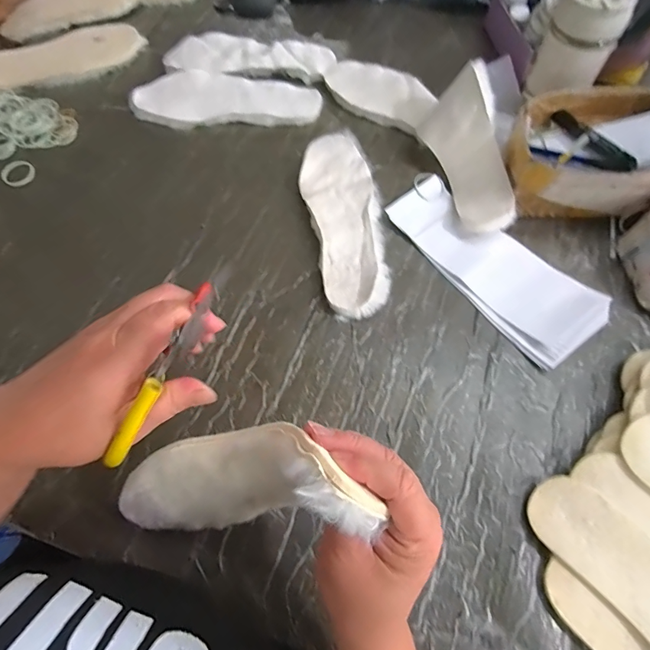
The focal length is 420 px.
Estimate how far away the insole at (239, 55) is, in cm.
66.6
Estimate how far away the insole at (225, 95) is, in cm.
62.2
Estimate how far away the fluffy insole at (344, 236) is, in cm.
52.3
